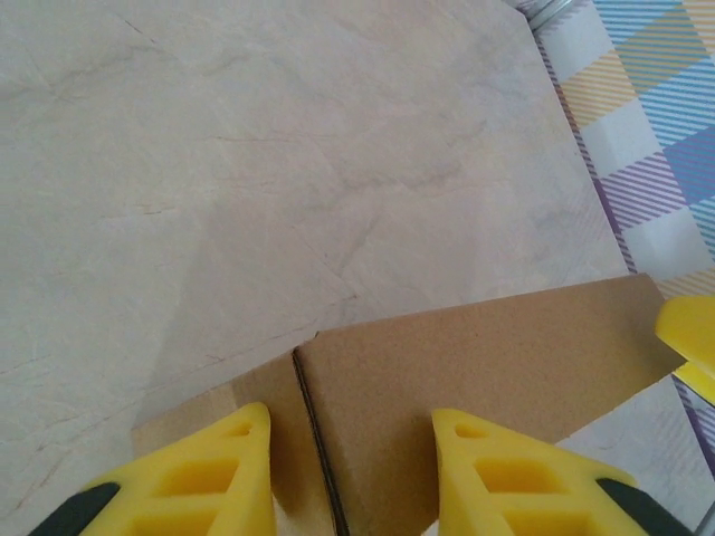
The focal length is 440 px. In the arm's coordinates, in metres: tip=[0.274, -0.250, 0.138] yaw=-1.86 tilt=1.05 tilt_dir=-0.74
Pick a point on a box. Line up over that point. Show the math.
Box: pixel (480, 357)
Spot straight below the gripper: (354, 435)
Error right in the image ≈ 0.031 m
Error up in the image ≈ 0.019 m
Image right, in the arm's axes = (cos(yaw), sin(yaw)) = (cos(-1.86), sin(-1.86)) = (-0.285, -0.958)
Image up, in the arm's axes = (-sin(yaw), cos(yaw)) = (0.958, -0.285)
Move = error right * image right + error up * image up = 0.031 * (-0.285, -0.958) + 0.019 * (0.958, -0.285) = (0.009, -0.035) m
Target = tip + move = (0.274, -0.250) + (0.009, -0.035) = (0.283, -0.285) m
Length of the move = sqrt(0.009^2 + (-0.035)^2) = 0.036 m
Lined up before the move (within 0.02 m)? 0.036 >= 0.02, so no
